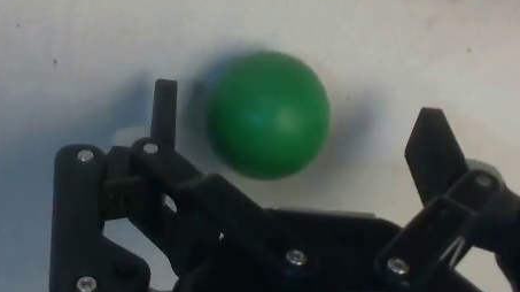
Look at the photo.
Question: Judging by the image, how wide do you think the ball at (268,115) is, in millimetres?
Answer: My estimate is 42 millimetres.

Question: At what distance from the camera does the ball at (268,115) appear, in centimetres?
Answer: Its depth is about 22.5 centimetres.

